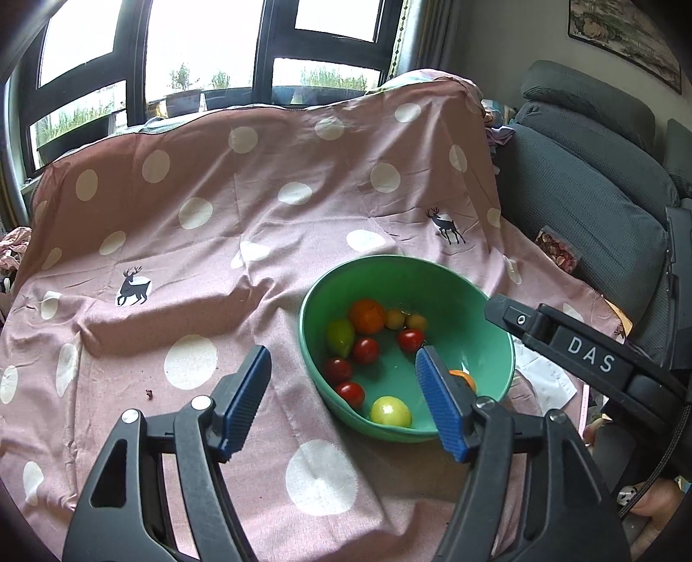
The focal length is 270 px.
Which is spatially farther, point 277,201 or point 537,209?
point 537,209

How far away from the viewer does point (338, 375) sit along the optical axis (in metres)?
0.244

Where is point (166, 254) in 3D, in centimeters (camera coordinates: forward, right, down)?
(36.5, -29.9, -4.7)

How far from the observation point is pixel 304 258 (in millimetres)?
396

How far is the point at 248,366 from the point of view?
9.6cm

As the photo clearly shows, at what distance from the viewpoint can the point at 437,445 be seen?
0.204m

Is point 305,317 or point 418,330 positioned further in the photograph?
point 418,330

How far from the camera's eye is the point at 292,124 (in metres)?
0.521

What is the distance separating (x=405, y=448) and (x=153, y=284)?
15.20 inches

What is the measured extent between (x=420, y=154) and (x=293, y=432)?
1.866ft

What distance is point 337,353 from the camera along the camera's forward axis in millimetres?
267

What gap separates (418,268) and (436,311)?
59mm

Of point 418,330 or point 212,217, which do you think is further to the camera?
point 212,217

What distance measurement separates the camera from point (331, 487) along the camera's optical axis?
6.17 inches

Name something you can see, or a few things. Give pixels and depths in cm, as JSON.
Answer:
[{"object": "pink spotted cloth", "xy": [195, 242], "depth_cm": 38.8}, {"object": "pale green fruit", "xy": [390, 411], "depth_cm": 20.5}, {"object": "green bowl", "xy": [476, 298], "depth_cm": 27.1}]

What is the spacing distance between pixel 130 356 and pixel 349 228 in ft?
1.319

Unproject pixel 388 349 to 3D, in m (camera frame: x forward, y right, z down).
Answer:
(0.292, 0.047, 0.075)

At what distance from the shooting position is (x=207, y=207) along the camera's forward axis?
1.412 feet
